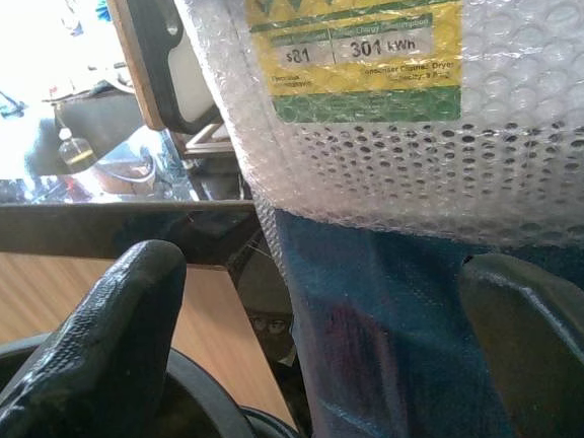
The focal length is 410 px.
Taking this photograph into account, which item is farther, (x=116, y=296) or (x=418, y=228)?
(x=418, y=228)

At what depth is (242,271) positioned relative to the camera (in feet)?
1.597

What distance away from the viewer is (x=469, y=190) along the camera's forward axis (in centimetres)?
17.5

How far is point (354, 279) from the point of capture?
0.259 meters

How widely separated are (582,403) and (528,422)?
0.055 ft

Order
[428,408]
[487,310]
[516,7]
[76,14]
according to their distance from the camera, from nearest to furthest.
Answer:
[487,310] → [516,7] → [428,408] → [76,14]

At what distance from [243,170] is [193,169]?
1.000ft

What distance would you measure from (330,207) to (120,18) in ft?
0.882

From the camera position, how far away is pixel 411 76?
0.149 metres

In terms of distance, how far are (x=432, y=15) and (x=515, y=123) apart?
0.049 metres

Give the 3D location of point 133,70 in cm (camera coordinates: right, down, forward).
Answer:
(-15.0, -14.0, 38.8)

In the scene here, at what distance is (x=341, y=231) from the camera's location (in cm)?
23.7

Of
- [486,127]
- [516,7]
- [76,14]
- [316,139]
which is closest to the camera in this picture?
[516,7]

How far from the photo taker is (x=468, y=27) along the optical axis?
131 mm

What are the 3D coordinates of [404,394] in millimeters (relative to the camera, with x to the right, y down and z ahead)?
(80, 126, 294)

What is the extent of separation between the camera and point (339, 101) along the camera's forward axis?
167 mm

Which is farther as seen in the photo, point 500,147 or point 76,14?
point 76,14

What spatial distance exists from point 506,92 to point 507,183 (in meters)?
0.041

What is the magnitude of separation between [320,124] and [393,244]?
8.0cm

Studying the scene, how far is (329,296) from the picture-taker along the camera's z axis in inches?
11.29

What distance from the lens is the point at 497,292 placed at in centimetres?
8.5

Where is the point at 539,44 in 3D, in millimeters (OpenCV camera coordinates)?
(76, -54, 127)

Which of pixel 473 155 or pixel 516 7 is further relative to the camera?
pixel 473 155
